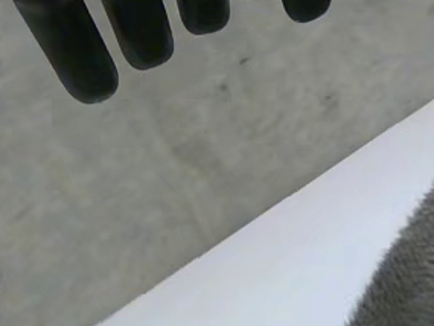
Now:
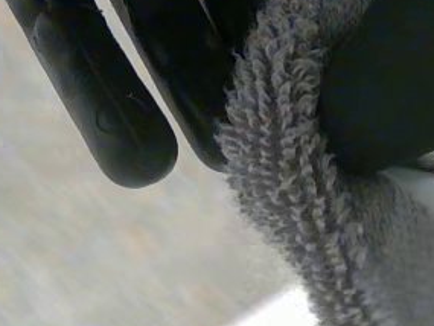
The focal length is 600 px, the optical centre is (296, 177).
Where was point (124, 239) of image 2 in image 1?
out of view
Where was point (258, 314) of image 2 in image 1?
out of view
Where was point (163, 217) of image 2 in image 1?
out of view
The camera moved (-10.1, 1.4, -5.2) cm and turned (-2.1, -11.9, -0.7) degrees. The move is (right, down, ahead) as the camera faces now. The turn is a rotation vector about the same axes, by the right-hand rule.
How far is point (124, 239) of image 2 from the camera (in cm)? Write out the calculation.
Match in image 1: out of view, so can't triangulate
Estimated depth ≈ 67.3 cm
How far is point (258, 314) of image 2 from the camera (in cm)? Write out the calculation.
Match in image 1: out of view, so can't triangulate
Estimated depth ≈ 70.9 cm
